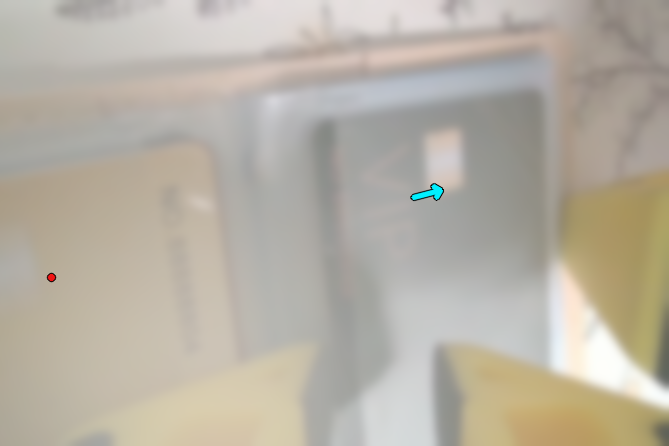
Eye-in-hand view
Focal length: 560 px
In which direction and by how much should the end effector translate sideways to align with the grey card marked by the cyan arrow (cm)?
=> Right 1.0 centimetres
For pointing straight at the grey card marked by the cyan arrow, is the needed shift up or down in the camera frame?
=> Up
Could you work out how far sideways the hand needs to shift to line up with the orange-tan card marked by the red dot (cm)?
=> Left 4.0 centimetres
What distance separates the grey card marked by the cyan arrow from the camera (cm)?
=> 10.1 centimetres
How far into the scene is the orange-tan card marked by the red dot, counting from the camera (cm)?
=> 6.7 centimetres
